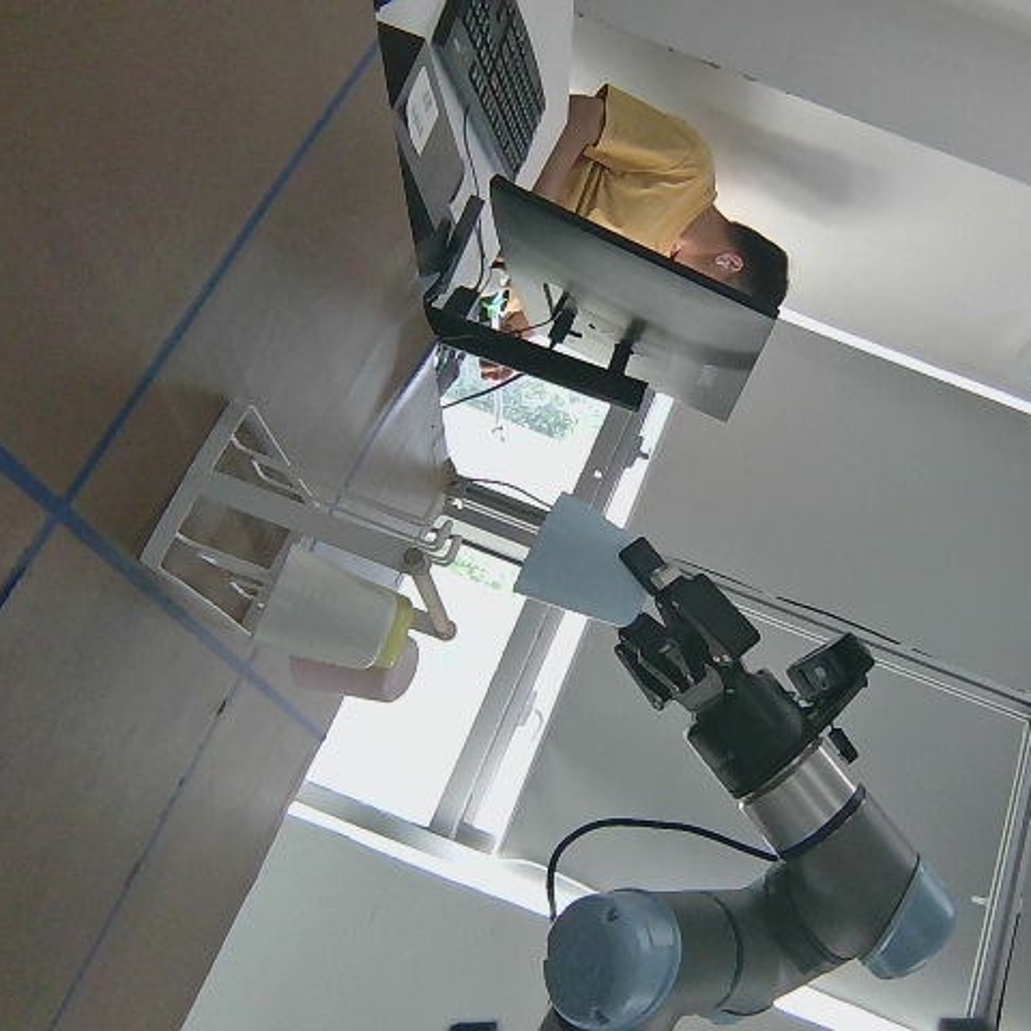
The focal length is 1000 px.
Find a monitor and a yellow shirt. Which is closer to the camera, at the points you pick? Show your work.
Monitor: pixel (694, 331), depth ≈ 111.2 cm
Yellow shirt: pixel (641, 183), depth ≈ 218.0 cm
Depths: 111.2 < 218.0
Closer to the camera: monitor
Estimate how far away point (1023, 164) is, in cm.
217.8
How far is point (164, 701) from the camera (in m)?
0.786
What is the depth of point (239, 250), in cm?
64.5
